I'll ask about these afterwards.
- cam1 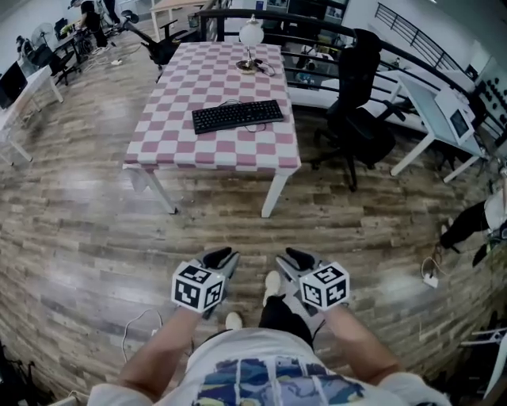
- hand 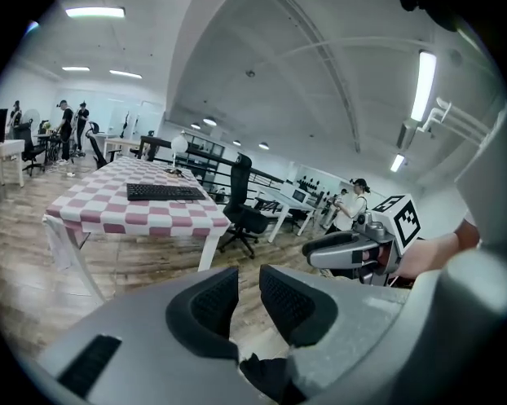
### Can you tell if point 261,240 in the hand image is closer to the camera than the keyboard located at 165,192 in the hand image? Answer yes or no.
no

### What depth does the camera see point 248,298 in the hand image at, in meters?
Point 248,298 in the hand image sits 0.98 m from the camera.

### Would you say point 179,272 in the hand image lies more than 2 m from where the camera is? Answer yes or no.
no

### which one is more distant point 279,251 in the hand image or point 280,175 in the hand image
Comparing point 280,175 in the hand image and point 279,251 in the hand image, the more distant object is point 280,175 in the hand image.

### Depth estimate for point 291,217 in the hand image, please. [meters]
The distance between the lens and point 291,217 in the hand image is 3.48 m.

